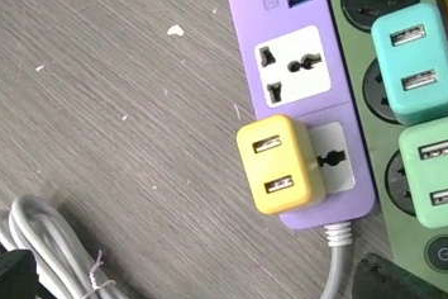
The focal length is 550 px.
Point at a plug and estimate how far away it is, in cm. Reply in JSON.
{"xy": [410, 39], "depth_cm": 20.8}
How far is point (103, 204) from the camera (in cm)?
35.9
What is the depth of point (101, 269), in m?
0.36
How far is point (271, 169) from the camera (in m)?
0.23
